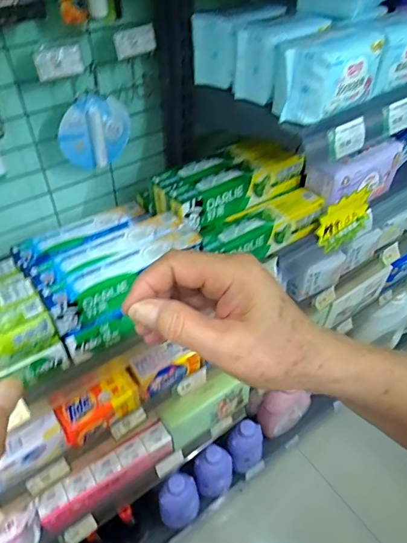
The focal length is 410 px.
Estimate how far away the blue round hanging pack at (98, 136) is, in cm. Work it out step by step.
Edges: (92, 92), (92, 170)
Physical size ≈ 11.2 cm
Apparent size = 170 - 92 = 78 px
Distance from the camera = focal length · physical size / apparent size = 410 · 11.2 / 78 = 58.9 cm
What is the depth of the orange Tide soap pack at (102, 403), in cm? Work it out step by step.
Edges: (62, 430), (135, 382)
Physical size ≈ 13.2 cm
Apparent size = √((135 - 62)² + (430 - 382)²) = 87 px
Distance from the camera = focal length · physical size / apparent size = 410 · 13.2 / 87 = 62.2 cm
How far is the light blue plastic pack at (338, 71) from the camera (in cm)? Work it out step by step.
Edges: (279, 121), (383, 35)
Physical size ≈ 16.5 cm
Apparent size = √((383 - 279)² + (121 - 35)²) = 135 px
Distance from the camera = focal length · physical size / apparent size = 410 · 16.5 / 135 = 50.1 cm
